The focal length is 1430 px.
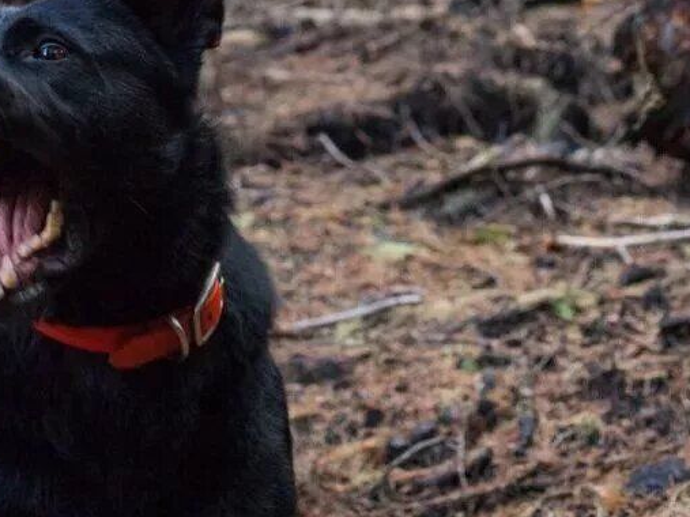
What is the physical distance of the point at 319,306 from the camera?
20.1ft

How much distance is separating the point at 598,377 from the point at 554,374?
185mm

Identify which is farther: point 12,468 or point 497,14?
point 497,14

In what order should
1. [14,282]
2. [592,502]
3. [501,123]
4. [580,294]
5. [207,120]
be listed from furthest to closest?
[501,123], [580,294], [592,502], [207,120], [14,282]

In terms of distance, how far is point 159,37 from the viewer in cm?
344

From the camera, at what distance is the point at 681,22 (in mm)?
6375

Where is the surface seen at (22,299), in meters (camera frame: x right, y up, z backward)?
(-0.67, -0.09, -2.98)

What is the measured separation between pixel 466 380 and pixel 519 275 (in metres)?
1.10

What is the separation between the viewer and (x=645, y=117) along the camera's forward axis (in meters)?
6.63

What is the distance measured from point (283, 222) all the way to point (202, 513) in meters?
4.02

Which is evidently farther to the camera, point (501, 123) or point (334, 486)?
point (501, 123)

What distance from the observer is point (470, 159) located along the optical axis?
299 inches

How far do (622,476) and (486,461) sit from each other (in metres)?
0.45

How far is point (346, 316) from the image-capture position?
5.90 metres

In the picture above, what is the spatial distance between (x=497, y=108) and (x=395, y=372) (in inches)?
116

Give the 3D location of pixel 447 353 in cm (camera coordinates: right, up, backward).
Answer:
(39, -36, -552)

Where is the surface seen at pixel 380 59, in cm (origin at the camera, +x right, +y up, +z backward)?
(22, 124, -887)

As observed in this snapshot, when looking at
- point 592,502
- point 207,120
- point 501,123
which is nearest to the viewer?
point 207,120

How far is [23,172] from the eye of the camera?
313 centimetres

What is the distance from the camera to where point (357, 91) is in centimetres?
841

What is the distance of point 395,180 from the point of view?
756 centimetres

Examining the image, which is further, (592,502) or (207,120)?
(592,502)

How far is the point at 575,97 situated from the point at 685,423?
3318 millimetres
